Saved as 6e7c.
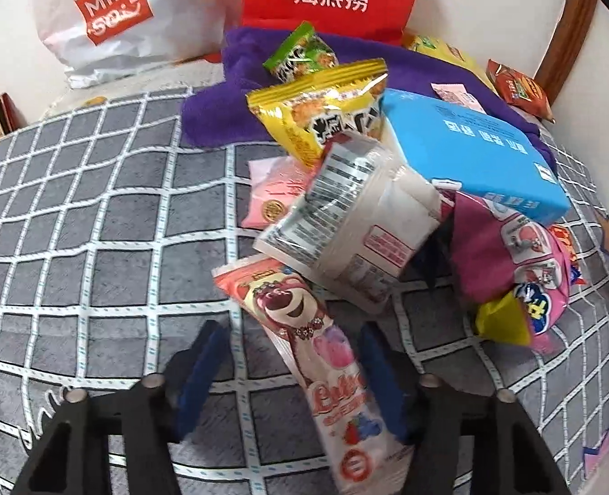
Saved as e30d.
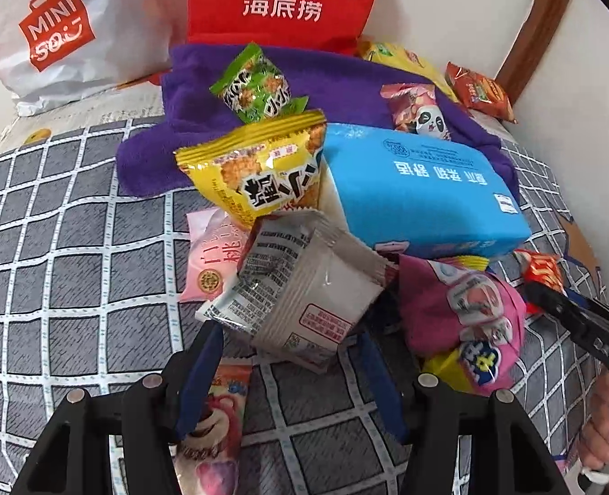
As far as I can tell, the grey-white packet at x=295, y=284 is 105 mm from the camera.
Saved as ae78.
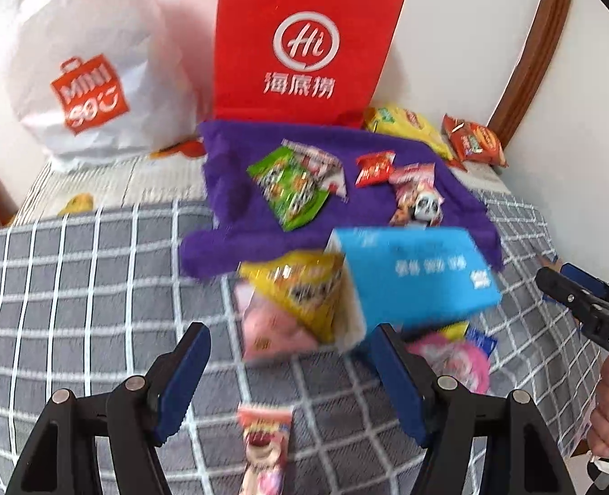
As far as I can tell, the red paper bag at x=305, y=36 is 273 mm from the camera.
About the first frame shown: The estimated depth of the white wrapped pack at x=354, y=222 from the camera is 108 mm.
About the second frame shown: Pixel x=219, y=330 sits 98 mm from the camera.
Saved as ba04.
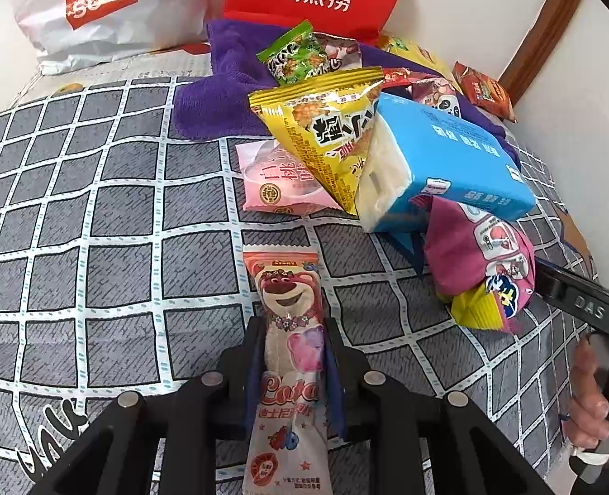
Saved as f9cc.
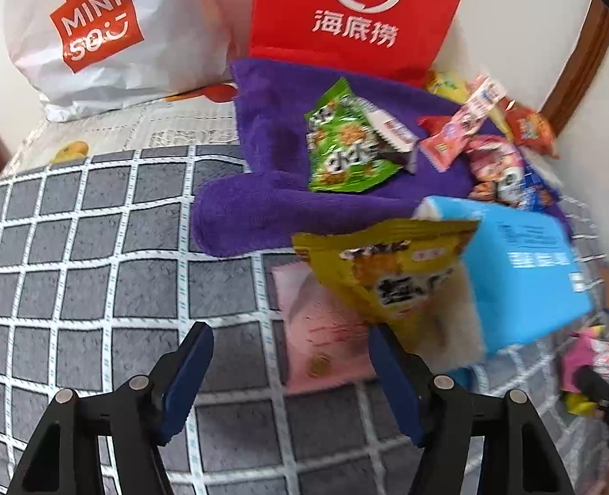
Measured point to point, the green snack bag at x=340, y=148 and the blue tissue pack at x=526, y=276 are 136 mm apart.
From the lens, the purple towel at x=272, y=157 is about 154 mm away.
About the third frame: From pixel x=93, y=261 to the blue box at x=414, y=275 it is 279 mm.
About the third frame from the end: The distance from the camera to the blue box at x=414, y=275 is 199 mm.
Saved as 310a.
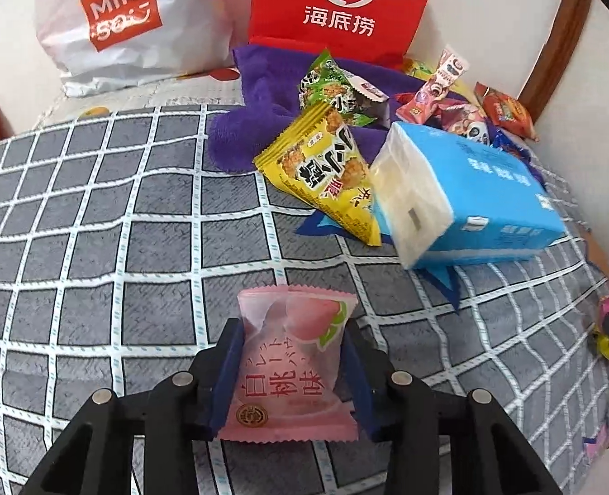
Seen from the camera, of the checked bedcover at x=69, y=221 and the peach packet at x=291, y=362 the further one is the checked bedcover.
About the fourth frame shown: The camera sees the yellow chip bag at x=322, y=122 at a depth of 131 mm.
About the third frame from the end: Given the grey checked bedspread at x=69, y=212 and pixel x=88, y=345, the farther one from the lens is the grey checked bedspread at x=69, y=212.
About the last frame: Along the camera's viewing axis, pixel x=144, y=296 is 119 mm out.
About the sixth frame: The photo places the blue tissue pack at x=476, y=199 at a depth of 130 mm.
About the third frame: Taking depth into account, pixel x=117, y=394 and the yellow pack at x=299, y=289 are 132 mm apart.
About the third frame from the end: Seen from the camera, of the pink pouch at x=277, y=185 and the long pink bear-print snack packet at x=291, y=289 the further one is the pink pouch.
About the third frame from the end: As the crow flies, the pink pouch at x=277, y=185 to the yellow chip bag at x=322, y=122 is 41 mm.
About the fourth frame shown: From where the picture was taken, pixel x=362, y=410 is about 67 mm away.
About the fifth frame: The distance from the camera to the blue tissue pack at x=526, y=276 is 112 mm.
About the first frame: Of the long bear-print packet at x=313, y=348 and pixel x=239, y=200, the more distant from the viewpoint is pixel x=239, y=200.
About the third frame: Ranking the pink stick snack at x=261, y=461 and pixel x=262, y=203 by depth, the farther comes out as pixel x=262, y=203.
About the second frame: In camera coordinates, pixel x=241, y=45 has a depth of 260 mm.
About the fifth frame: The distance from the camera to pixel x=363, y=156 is 178 mm.
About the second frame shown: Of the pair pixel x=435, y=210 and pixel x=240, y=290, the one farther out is pixel x=435, y=210.
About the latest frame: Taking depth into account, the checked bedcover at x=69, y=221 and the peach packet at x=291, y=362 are 163 mm apart.
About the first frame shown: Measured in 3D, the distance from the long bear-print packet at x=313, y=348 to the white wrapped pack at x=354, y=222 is 51 mm.
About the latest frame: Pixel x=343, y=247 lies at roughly 161 mm from the camera.
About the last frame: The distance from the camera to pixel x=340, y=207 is 155 mm.
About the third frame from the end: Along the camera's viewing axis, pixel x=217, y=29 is 235 mm out.
